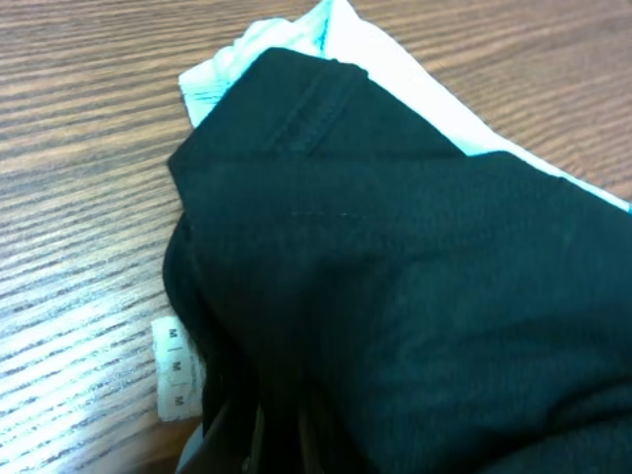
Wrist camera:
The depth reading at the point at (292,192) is 121 millimetres.
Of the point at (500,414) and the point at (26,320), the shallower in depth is the point at (26,320).
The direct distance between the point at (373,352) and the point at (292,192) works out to 48 millimetres.
